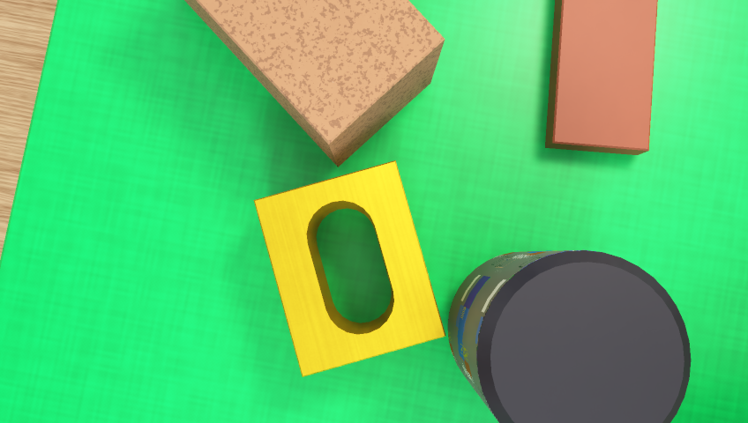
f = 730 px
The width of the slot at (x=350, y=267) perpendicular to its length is 29 mm.
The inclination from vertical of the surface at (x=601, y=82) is 90 deg.
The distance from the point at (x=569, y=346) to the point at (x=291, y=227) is 124 mm.
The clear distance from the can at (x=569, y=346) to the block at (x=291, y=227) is 5 mm.
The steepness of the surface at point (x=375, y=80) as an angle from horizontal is 0 deg.
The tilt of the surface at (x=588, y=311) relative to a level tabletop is 0 deg.
